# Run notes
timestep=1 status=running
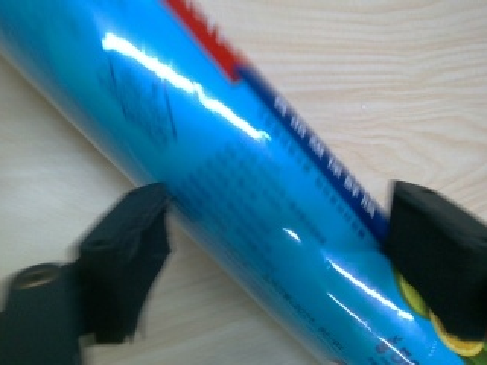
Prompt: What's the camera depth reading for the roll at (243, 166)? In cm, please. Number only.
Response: 8.5

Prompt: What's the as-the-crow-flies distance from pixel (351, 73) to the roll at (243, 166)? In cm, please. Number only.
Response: 13.7

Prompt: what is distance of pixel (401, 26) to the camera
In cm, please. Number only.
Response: 21.4

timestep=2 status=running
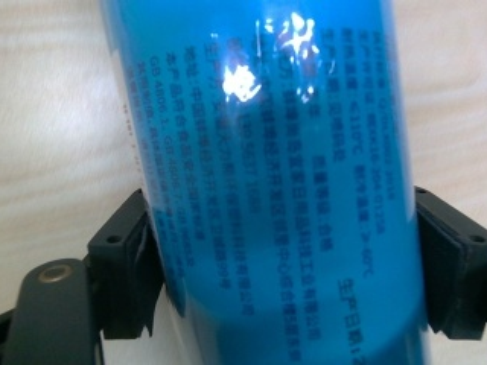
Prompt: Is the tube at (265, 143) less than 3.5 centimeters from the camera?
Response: No.

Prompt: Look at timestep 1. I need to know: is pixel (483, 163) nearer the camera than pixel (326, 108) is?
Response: No.

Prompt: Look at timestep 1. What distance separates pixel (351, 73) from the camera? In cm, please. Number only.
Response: 19.1

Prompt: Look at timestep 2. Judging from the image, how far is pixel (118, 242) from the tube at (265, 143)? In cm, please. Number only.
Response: 3.8

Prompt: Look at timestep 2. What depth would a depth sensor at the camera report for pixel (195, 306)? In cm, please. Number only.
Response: 6.7

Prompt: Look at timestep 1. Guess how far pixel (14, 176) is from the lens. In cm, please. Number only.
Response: 12.3

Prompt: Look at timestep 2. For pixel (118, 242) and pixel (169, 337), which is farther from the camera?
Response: pixel (169, 337)

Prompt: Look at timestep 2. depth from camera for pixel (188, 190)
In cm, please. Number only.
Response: 6.2

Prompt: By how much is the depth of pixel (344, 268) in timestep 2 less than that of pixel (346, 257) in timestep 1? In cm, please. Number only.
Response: 2.6

